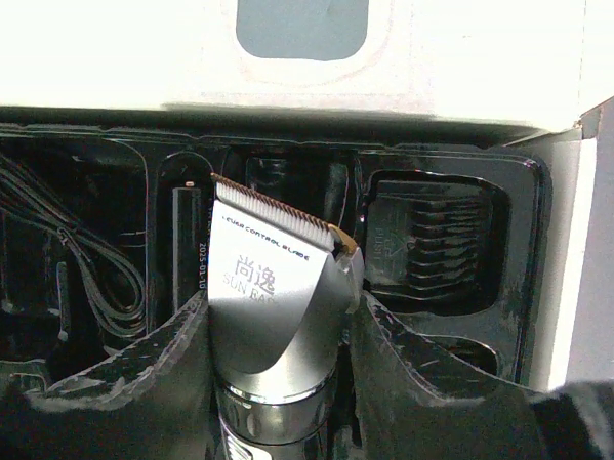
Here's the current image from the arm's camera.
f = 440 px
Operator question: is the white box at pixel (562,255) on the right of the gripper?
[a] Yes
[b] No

[a] Yes

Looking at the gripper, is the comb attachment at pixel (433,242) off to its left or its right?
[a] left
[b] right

[b] right

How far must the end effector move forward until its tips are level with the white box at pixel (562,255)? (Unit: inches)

0.4 inches

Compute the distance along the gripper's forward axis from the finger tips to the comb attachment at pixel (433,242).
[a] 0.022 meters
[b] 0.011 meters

[a] 0.022 meters

